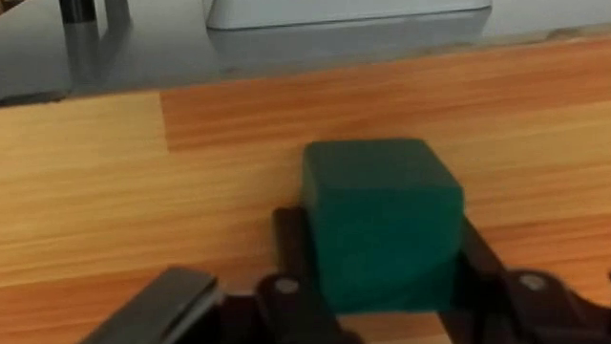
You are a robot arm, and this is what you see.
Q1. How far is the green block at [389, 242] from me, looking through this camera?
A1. The depth is 14.4 cm.

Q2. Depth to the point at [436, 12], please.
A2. Its depth is about 27.4 cm.

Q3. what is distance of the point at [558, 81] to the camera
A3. Around 17.3 cm.

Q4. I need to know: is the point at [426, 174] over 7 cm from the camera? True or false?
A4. true

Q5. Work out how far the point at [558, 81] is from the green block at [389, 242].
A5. About 6.3 cm.

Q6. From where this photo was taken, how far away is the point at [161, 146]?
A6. I'd say 16.6 cm.

